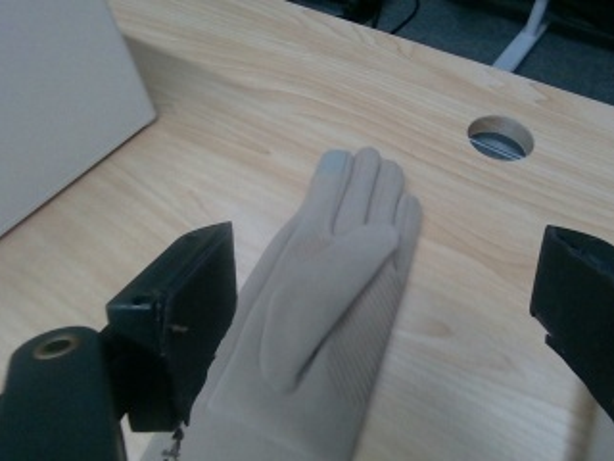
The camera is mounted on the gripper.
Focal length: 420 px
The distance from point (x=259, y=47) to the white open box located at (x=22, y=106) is 0.209 m.
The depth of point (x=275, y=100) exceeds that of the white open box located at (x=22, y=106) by 0.094 m.
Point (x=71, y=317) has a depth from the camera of 0.242 m.
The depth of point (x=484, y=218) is 0.264 m.
